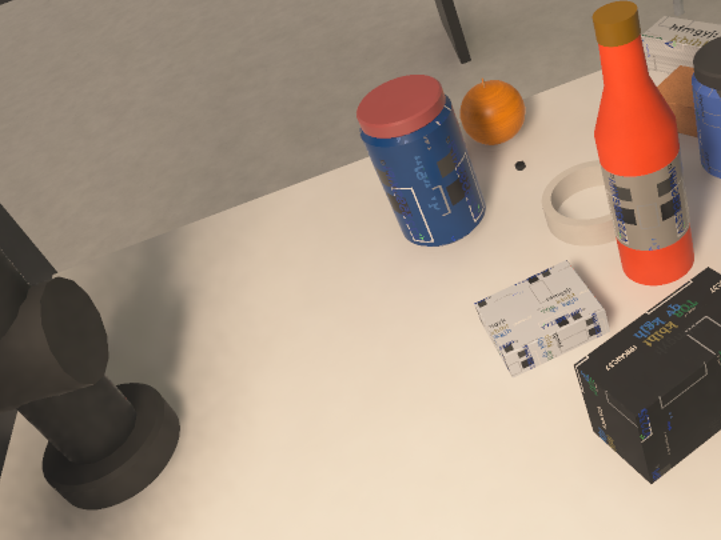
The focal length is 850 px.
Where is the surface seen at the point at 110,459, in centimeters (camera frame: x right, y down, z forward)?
(-20.3, 15.5, 71.4)

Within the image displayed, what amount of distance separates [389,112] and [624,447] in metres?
0.351

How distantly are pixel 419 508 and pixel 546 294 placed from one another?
0.200 meters

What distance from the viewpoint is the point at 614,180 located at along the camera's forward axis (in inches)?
24.58

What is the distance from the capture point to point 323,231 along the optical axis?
90.4 cm

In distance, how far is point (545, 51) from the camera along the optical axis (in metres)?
2.603

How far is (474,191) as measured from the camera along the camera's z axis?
2.614 feet

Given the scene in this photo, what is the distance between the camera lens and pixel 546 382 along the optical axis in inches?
25.56

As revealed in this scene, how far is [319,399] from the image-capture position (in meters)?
0.726

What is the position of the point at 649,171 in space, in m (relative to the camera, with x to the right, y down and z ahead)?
(0.211, -0.072, 0.605)

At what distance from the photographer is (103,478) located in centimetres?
70.1

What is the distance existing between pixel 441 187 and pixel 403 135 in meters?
0.063

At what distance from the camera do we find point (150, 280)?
0.952m

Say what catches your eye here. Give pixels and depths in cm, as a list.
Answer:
- box [542, 318]: 66.1 cm
- jar [421, 160]: 74.6 cm
